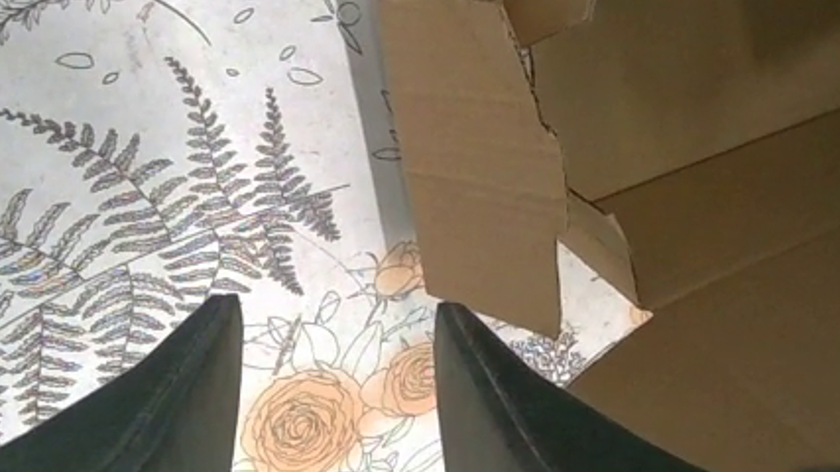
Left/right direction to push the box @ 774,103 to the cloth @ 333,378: left.
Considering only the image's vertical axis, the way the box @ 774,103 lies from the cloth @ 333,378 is up.
